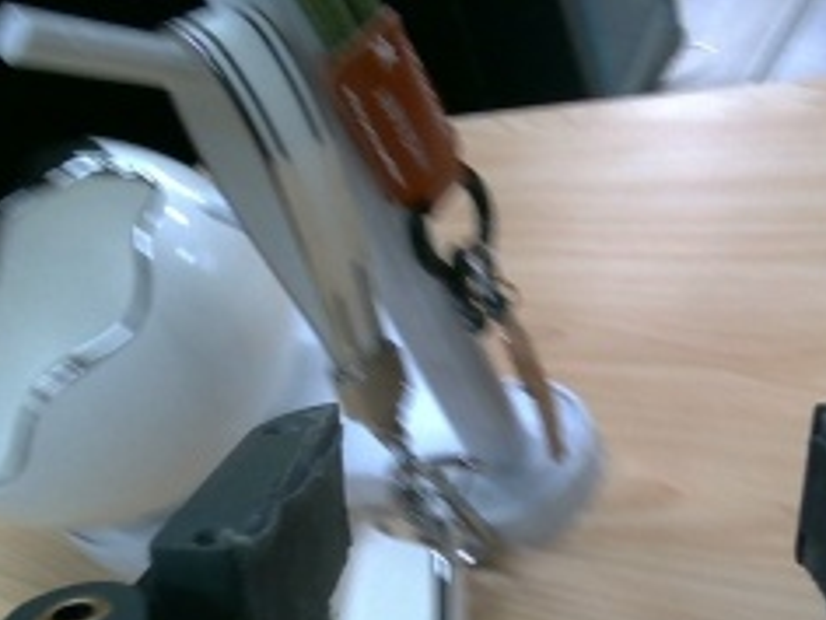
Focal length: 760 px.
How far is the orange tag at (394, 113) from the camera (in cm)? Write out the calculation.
True span ≈ 1.9 cm
Edge pixels: (350, 136), (432, 95)
Apparent span = sqrt((432 - 350)^2 + (136 - 95)^2) = 92 px
Distance = focal length * true span / apparent span = 760 * 1.9 / 92 = 15.7 cm
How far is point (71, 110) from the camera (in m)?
0.91
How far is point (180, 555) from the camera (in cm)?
6.7
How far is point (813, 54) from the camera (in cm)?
172.8
